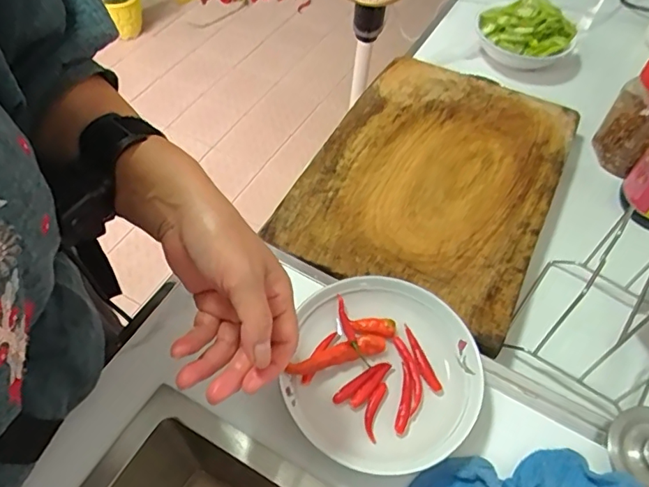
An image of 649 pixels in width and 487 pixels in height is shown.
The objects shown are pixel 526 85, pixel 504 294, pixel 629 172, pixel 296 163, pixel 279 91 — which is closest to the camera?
pixel 504 294

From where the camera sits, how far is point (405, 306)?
50.1cm

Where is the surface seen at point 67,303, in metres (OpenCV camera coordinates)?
(-0.213, 0.050, 0.429)

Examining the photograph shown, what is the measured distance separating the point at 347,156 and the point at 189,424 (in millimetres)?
417

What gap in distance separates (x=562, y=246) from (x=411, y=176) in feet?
0.926

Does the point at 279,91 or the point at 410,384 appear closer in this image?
the point at 410,384

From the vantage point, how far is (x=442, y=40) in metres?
0.990

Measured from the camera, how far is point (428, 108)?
2.603 feet

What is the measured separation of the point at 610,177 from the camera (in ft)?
2.489

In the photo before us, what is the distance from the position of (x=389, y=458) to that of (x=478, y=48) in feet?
2.360

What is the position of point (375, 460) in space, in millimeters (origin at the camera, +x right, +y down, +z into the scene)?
(40, 173, 412)

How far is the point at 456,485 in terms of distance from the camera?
0.419m

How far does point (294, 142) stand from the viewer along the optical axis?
172.6cm

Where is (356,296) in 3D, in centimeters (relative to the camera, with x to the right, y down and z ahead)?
(3.2, 5.1, 50.3)

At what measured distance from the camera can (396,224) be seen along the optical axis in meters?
0.657

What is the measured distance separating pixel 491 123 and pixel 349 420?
511mm

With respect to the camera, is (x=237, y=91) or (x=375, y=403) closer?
(x=375, y=403)

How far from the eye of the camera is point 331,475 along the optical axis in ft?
1.401

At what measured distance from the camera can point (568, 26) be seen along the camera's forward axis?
863mm

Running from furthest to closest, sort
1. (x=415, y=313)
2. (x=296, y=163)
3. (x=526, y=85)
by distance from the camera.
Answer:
(x=296, y=163), (x=526, y=85), (x=415, y=313)

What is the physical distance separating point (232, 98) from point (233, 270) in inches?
75.12

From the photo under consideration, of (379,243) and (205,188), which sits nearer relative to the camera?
(205,188)

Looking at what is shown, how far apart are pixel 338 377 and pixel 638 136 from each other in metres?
0.569
